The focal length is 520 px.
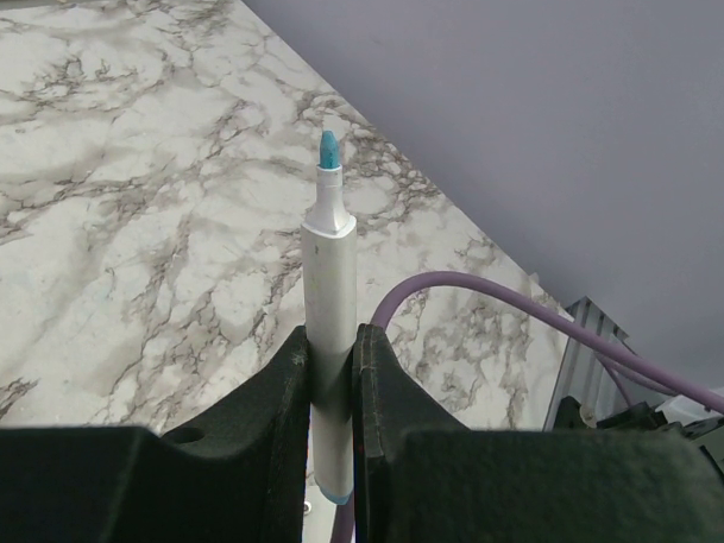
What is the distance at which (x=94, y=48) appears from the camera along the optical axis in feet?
1.764

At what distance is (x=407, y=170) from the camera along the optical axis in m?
0.730

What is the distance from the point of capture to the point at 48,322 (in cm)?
36.1

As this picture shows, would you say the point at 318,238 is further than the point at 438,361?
No

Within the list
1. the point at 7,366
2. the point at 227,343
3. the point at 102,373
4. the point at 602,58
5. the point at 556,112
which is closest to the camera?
the point at 7,366

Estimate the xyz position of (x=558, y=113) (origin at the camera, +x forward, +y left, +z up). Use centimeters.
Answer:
(67.1, -25.6, 20.6)

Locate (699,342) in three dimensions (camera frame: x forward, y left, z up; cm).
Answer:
(73.5, -48.6, -10.3)

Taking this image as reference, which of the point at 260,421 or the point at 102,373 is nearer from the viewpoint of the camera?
the point at 260,421

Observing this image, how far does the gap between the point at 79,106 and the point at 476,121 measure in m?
0.496

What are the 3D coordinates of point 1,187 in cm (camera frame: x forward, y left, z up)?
(39.8, 28.1, 6.6)

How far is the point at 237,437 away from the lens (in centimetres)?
7.1

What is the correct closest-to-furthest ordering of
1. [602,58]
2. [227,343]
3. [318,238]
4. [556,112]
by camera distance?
[318,238], [227,343], [602,58], [556,112]

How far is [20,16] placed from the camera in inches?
20.00

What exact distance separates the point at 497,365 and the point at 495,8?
1.447 feet

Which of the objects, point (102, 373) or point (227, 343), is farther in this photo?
point (227, 343)

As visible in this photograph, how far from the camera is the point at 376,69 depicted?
75.8 cm

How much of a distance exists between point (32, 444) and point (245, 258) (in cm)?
46.4

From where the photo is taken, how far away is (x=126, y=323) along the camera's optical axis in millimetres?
391

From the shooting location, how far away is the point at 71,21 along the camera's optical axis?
540 millimetres

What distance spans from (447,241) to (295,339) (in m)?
0.573

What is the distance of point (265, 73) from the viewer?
0.677 metres

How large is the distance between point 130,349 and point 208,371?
0.060 m

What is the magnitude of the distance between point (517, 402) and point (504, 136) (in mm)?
364
